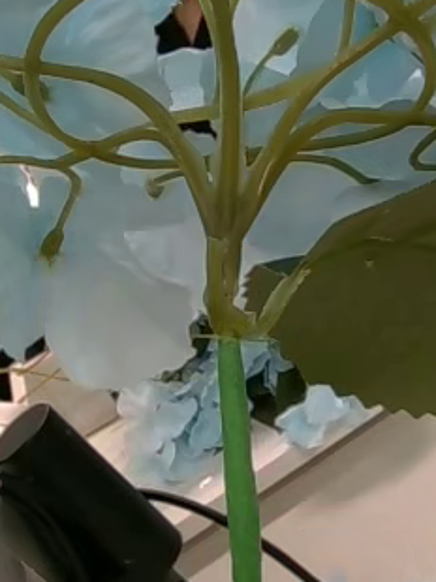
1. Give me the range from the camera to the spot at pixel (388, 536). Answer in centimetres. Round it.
55 centimetres
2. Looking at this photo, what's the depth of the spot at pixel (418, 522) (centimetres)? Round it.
55 centimetres
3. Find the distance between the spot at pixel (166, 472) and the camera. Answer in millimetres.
689 millimetres
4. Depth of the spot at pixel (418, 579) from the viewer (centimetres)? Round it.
51 centimetres
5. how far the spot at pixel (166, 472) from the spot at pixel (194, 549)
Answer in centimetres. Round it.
8 centimetres
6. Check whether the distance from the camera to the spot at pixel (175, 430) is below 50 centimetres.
no
